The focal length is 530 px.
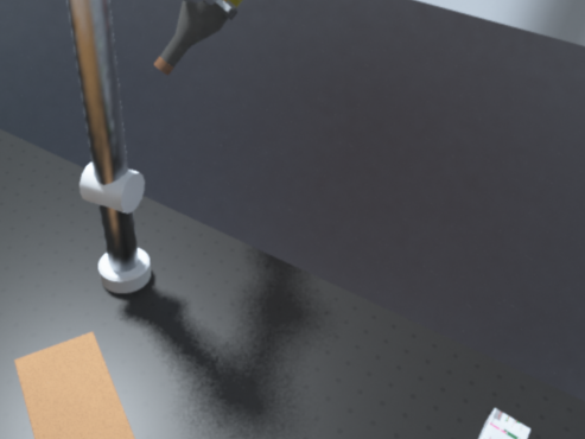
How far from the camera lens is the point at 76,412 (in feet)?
2.172

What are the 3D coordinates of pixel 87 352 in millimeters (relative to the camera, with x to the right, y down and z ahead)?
(-277, 180, 726)

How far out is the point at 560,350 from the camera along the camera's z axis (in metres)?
1.866

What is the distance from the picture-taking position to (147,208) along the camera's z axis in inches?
40.23

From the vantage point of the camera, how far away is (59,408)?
66.4cm

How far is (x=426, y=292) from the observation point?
2.015m

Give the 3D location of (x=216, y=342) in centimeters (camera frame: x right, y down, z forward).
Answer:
(-11.4, 18.5, 80.7)

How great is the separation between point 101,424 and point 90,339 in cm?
13.0

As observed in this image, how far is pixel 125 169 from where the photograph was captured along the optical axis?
29.11 inches

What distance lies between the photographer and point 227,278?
0.906 m

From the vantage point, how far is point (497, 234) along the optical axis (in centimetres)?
231.9

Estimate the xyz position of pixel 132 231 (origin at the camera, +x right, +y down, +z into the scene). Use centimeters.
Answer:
(-24.2, 1.9, 81.3)

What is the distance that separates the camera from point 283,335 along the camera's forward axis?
0.828 metres

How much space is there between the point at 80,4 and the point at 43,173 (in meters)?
0.572
